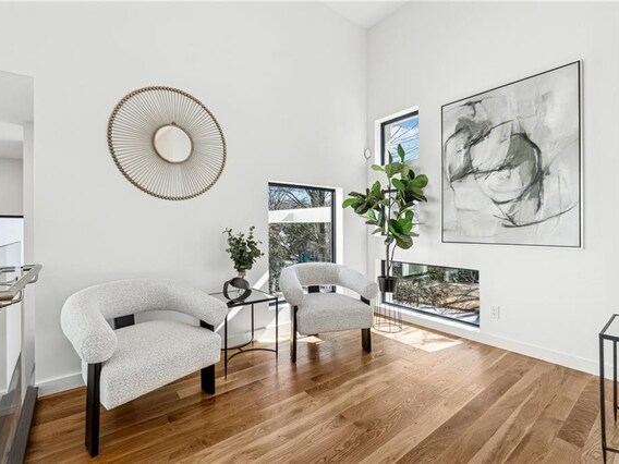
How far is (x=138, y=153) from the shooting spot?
2424 mm

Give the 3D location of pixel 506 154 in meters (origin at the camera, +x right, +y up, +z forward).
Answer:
(1.75, 0.70, 2.85)

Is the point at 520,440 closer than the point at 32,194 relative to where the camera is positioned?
Yes

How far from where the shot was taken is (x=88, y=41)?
219 cm

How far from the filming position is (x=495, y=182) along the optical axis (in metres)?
2.91

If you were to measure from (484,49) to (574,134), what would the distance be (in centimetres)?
122

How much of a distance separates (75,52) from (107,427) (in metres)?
2.49

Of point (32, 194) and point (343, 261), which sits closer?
point (32, 194)

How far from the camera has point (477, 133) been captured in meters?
3.05

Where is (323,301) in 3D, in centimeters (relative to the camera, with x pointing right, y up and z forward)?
(12, -63, 283)

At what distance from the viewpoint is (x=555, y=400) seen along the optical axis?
208 cm

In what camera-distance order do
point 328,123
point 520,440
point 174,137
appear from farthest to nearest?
point 328,123 → point 174,137 → point 520,440

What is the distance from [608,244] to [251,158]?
9.77 ft

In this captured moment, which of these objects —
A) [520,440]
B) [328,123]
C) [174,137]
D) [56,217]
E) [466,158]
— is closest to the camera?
[520,440]

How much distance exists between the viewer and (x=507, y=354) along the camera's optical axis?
280 cm

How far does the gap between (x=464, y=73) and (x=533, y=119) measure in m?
0.89

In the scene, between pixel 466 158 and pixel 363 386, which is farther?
pixel 466 158

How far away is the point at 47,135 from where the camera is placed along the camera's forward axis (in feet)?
6.70

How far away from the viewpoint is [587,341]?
2483mm

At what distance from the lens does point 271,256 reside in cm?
337

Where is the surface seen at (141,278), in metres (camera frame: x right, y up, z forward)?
(-1.33, -0.36, 2.37)

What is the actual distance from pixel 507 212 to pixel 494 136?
0.72 meters

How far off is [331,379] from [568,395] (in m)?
1.56
